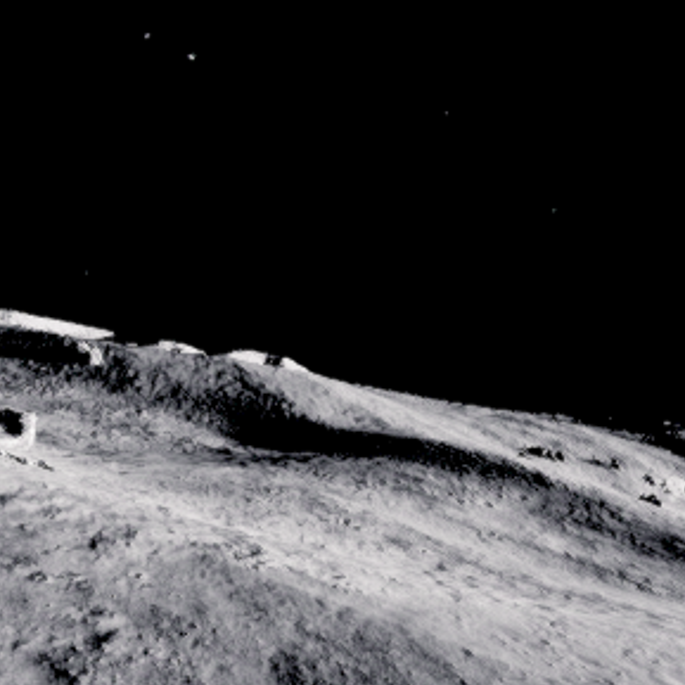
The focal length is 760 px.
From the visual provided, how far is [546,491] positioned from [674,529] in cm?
1353

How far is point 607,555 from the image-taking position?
5584 centimetres

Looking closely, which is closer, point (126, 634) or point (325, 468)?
point (126, 634)

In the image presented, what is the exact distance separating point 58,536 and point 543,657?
31.7 ft

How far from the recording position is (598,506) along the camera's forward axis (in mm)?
73879

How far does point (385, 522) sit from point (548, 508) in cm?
3033

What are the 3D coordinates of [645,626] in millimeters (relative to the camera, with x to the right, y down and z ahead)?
(9832, 9302, 22937)

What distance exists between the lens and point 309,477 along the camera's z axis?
63.3m

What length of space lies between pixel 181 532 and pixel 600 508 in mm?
63158

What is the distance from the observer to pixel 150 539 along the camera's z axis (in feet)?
54.9

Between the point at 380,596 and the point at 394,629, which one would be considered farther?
the point at 380,596

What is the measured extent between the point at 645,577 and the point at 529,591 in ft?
78.0

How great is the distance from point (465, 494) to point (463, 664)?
191ft

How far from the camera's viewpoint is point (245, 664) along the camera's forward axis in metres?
11.3

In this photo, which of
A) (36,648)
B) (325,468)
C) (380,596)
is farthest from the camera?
(325,468)

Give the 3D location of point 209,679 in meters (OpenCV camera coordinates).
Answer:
(-1.74, 4.73, 10.73)

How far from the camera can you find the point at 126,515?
19.4m

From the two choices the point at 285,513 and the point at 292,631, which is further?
the point at 285,513

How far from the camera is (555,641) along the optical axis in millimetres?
15725

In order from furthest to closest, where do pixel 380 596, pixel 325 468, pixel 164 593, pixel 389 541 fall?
pixel 325 468 → pixel 389 541 → pixel 380 596 → pixel 164 593

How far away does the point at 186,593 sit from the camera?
45.5ft

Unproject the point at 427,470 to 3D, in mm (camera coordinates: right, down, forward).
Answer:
(9449, 13932, 78365)

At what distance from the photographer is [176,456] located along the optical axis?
7232 cm
